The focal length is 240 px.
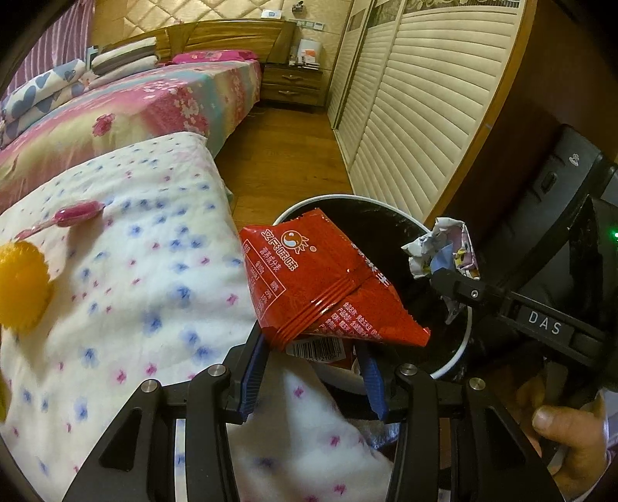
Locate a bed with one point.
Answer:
(135, 104)

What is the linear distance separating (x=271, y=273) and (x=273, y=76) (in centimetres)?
219.6

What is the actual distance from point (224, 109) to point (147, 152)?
0.828 m

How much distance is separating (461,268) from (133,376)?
0.217 m

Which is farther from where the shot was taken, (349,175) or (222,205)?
(349,175)

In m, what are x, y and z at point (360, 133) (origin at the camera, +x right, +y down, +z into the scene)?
(0.241, -0.670, 1.067)

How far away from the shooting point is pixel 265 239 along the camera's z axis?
0.094m

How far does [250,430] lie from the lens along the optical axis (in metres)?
0.090

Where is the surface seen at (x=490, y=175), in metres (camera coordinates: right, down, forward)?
(0.351, -0.175, 0.350)

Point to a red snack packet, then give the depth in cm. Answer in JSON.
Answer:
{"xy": [320, 278], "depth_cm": 8.9}

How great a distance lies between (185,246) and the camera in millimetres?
146

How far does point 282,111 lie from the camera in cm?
174.9

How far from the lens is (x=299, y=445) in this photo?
0.090 metres

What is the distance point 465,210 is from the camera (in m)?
0.422

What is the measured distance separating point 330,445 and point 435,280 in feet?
0.406

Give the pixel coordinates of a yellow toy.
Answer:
(21, 285)

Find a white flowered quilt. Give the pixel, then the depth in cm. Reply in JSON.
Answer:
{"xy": [135, 290], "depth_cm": 11.7}

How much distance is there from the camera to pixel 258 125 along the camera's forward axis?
4.704ft

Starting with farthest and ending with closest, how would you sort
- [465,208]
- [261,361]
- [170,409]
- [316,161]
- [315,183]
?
[316,161], [315,183], [465,208], [261,361], [170,409]

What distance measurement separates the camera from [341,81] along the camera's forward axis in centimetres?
148.9

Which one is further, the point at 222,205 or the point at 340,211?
the point at 340,211
